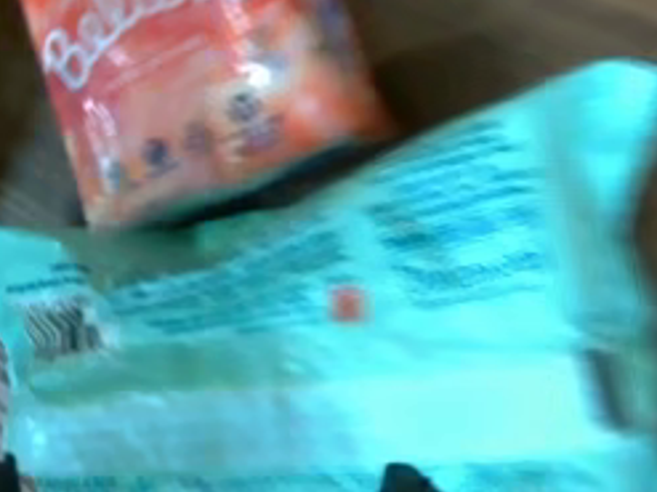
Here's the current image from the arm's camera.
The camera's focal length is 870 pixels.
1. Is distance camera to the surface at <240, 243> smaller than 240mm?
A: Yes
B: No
A: Yes
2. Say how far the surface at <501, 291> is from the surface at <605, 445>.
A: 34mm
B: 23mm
B: 23mm
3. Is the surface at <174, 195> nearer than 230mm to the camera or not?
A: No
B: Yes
B: Yes
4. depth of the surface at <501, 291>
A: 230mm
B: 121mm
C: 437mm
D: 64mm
B: 121mm
